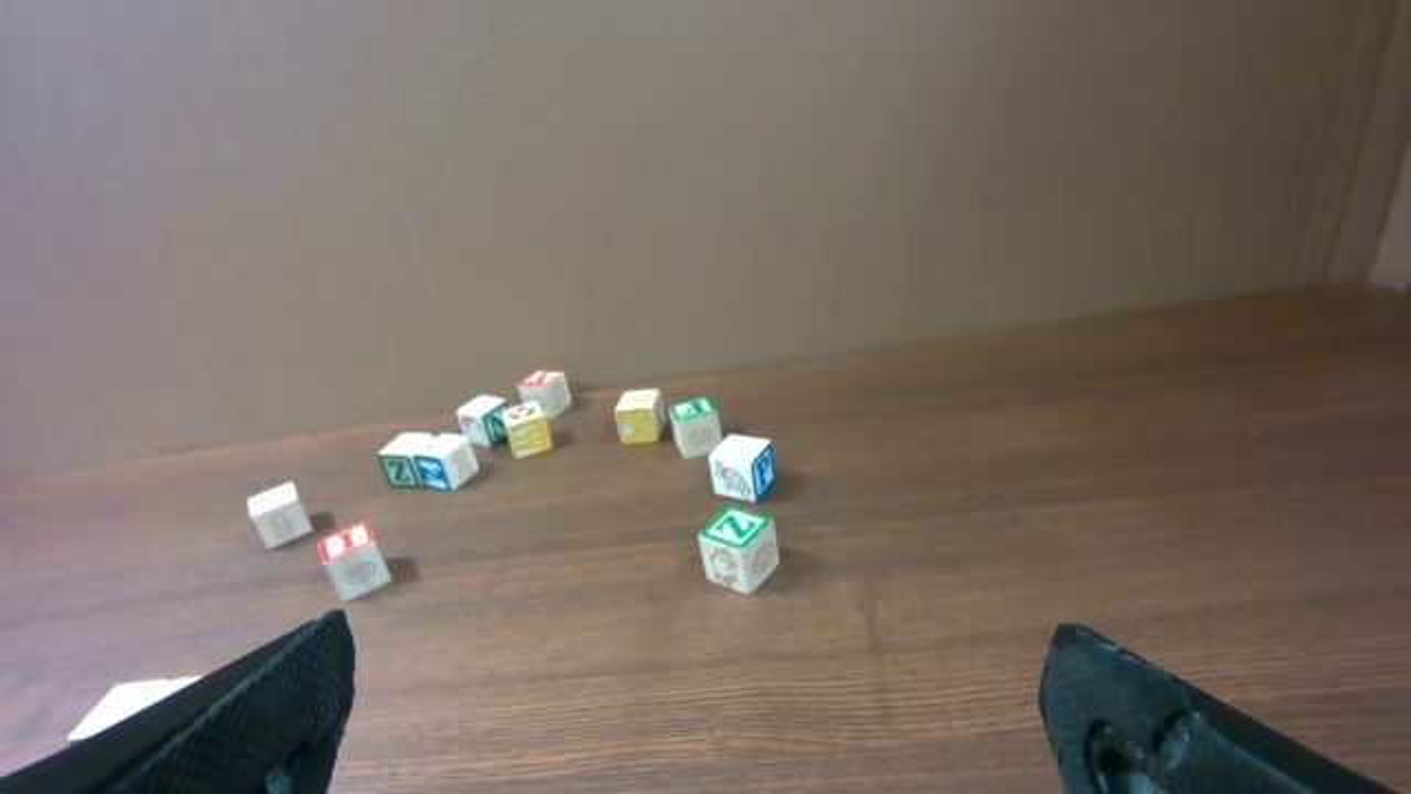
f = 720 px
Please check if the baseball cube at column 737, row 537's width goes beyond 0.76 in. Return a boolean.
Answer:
True
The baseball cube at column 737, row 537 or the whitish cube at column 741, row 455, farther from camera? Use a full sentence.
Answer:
Between the baseball cube at column 737, row 537 and the whitish cube at column 741, row 455, the object deeper in the scene is the whitish cube.
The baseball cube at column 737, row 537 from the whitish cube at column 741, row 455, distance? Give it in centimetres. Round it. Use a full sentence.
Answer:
Between the baseball cube at column 737, row 537 and the whitish cube at column 741, row 455, the distance is 8 cm.
